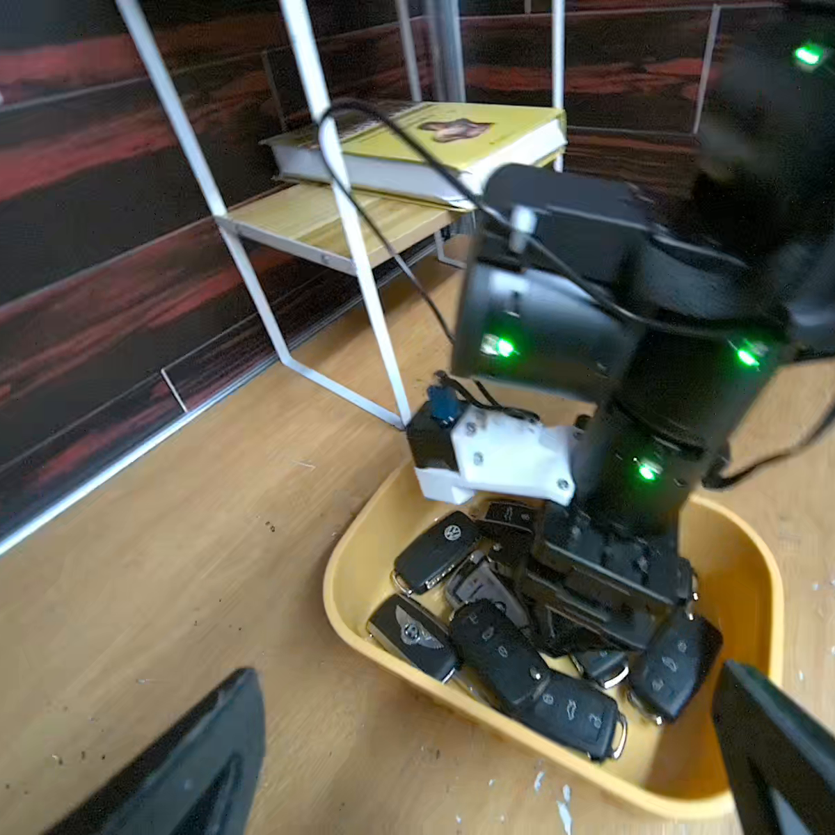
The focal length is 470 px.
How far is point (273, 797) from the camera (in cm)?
25.5
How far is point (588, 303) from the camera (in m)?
0.136
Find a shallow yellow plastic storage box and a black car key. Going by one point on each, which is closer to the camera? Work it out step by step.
Shallow yellow plastic storage box: pixel (669, 775), depth: about 24.8 cm
Black car key: pixel (446, 543), depth: about 34.2 cm
Comparison: 24.8 < 34.2
Closer to the camera: shallow yellow plastic storage box
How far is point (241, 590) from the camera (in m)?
0.349
